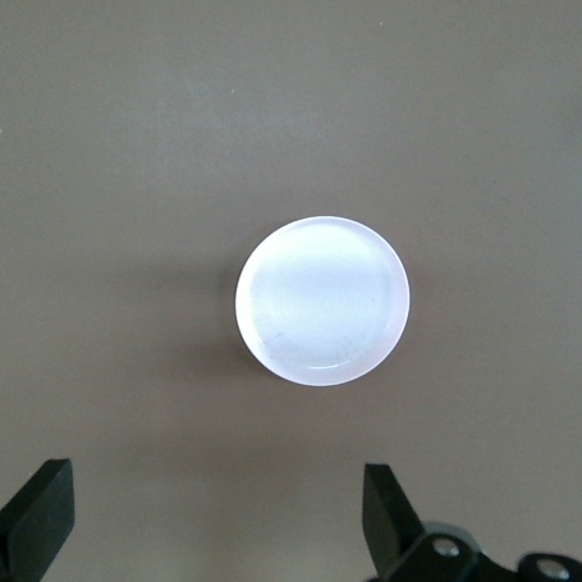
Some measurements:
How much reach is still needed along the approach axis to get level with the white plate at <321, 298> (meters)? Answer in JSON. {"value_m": 0.377}
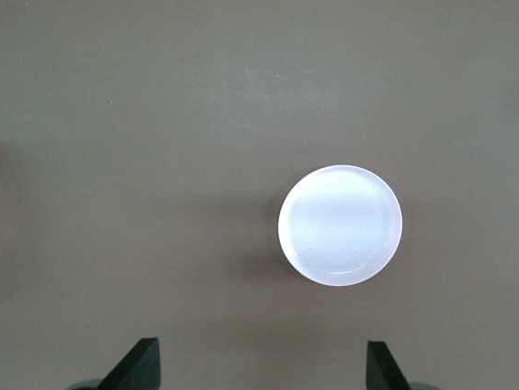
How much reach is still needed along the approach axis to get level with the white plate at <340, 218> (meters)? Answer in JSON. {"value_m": 0.376}
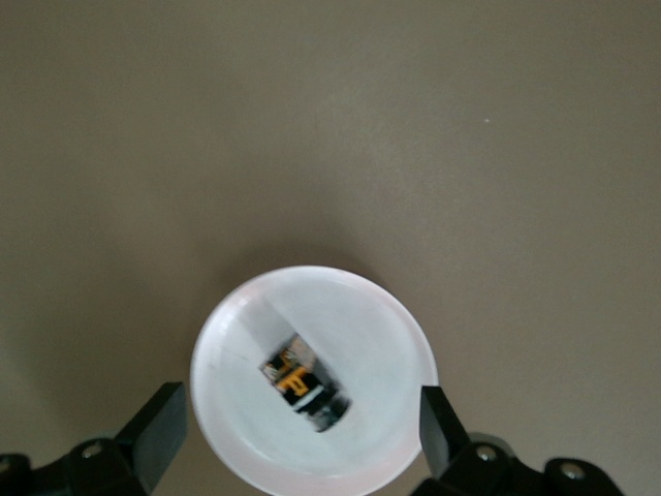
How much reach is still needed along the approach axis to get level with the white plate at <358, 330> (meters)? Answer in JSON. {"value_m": 0.138}
